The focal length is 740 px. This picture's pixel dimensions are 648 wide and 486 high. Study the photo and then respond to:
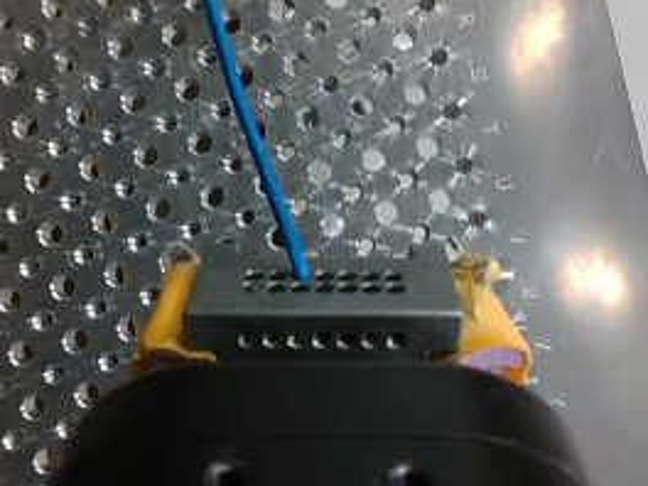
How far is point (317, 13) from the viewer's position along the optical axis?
0.275m

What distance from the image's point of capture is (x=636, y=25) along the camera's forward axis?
280mm

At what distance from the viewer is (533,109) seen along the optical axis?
10.87 inches

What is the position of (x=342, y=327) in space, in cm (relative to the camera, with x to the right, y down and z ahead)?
(0.3, 1.3, 11.0)

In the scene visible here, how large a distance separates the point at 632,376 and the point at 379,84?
0.472 feet

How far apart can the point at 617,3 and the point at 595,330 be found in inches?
4.84

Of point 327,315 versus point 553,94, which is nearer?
point 327,315

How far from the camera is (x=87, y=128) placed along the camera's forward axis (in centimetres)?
27.4

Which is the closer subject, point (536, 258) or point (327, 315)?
point (327, 315)

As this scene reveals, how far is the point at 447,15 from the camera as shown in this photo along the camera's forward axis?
275mm

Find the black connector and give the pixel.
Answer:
[317, 300]

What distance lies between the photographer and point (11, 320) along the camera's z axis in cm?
27.3

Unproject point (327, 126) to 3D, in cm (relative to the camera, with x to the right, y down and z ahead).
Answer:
(0.1, -4.3, 27.5)

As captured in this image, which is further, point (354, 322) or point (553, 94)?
point (553, 94)

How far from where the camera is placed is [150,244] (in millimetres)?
274

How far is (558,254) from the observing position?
0.277m

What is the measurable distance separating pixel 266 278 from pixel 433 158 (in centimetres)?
16.9

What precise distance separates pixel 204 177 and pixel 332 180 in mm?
48
